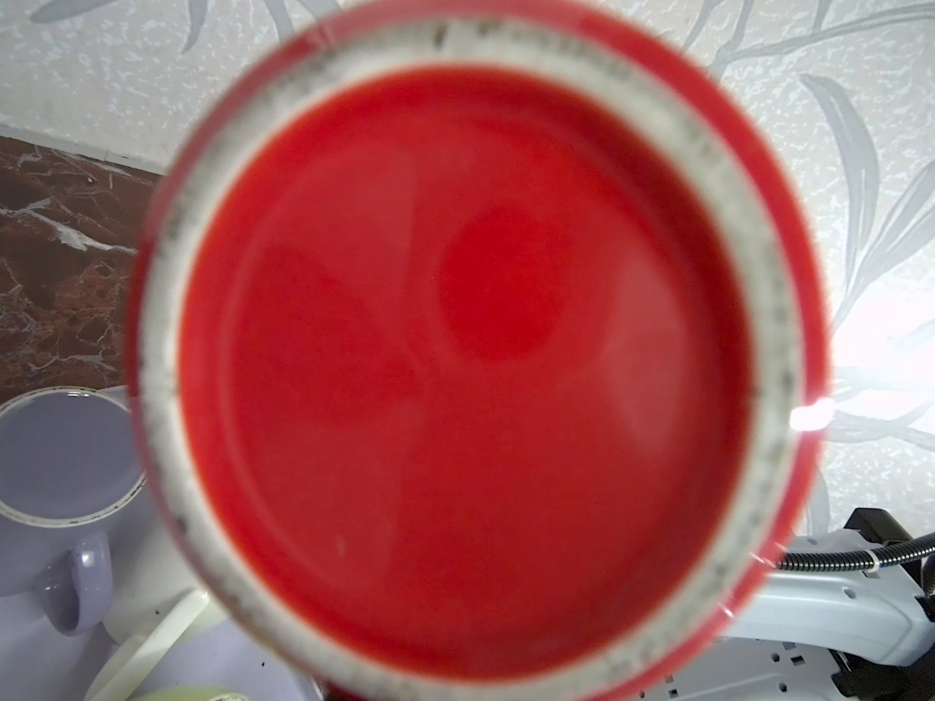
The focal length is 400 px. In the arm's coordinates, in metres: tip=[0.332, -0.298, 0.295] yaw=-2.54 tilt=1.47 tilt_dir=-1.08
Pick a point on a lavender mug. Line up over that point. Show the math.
Lavender mug: at (27, 500)
Where the gripper would land: below the image
Error right in the image ≈ -0.081 m
Error up in the image ≈ 0.069 m
Image right, in the arm's axes = (cos(yaw), sin(yaw)) = (cos(-2.54), sin(-2.54)) = (-0.824, -0.566)
Image up, in the arm's axes = (-sin(yaw), cos(yaw)) = (0.566, -0.824)
Move = error right × image right + error up × image up = -0.081 × (-0.824, -0.566) + 0.069 × (0.566, -0.824) = (0.106, -0.011) m
Goal = tip + move = (0.332, -0.298) + (0.106, -0.011) = (0.438, -0.309) m
Distance to move = √(0.106² + (-0.011)²) = 0.107 m
Lined up already (within 0.02 m)? 0.107 ≥ 0.02, so no
